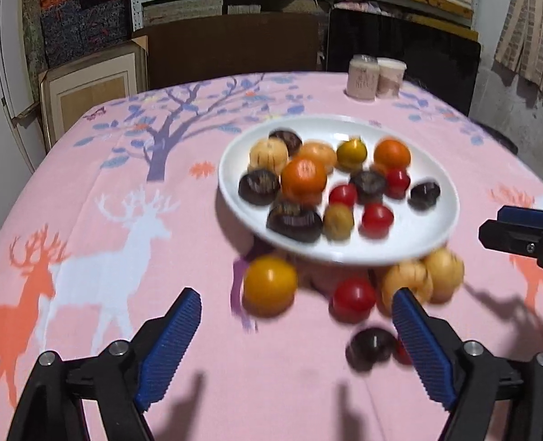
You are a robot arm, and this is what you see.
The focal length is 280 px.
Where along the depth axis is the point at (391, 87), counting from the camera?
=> 20.1 in.
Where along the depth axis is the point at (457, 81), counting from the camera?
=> 47.9 in.
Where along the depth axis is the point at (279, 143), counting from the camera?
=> 11.6 in.
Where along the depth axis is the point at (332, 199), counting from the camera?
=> 9.7 in.
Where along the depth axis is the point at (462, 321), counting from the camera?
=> 7.1 in.
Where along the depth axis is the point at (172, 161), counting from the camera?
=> 13.5 in.
